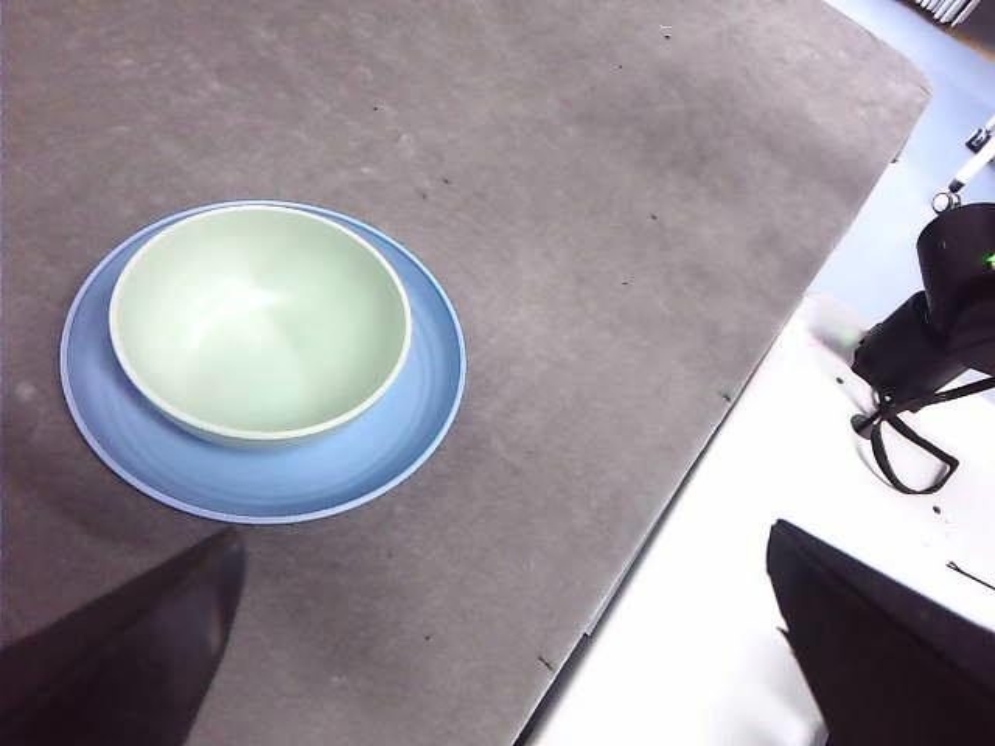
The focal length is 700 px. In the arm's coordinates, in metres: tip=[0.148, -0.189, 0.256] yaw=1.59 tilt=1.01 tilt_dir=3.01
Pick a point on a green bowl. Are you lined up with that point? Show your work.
Green bowl: pixel (260, 319)
Going straight down, the gripper lands: below the picture
Offset right in the picture: about -0.096 m
Offset up in the picture: about 0.215 m
Picture right, in the arm's axes = (cos(yaw), sin(yaw)) = (cos(1.59), sin(1.59)) = (-0.019, 1.000)
Picture up, in the arm's axes = (-sin(yaw), cos(yaw)) = (-1.000, -0.019)
Move = offset right * picture right + offset up * picture up = -0.096 * (-0.019, 1.000) + 0.215 * (-1.000, -0.019) = (-0.213, -0.100) m
New position = tip + move = (0.148, -0.189) + (-0.213, -0.100) = (-0.065, -0.289) m
Distance to move = sqrt((-0.213)^2 + (-0.100)^2) = 0.235 m
Lined up (within 0.02 m)? 0.235 >= 0.02, so no
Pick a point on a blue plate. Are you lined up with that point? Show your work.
Blue plate: pixel (330, 474)
Going straight down, the gripper lands: below the picture
Offset right in the picture: about -0.045 m
Offset up in the picture: about 0.128 m
Picture right, in the arm's axes = (cos(yaw), sin(yaw)) = (cos(1.59), sin(1.59)) = (-0.019, 1.000)
Picture up, in the arm's axes = (-sin(yaw), cos(yaw)) = (-1.000, -0.019)
Move = offset right * picture right + offset up * picture up = -0.045 * (-0.019, 1.000) + 0.128 * (-1.000, -0.019) = (-0.127, -0.047) m
New position = tip + move = (0.148, -0.189) + (-0.127, -0.047) = (0.021, -0.236) m
Distance to move = sqrt((-0.127)^2 + (-0.047)^2) = 0.135 m
Lined up (within 0.02 m)? 0.135 >= 0.02, so no
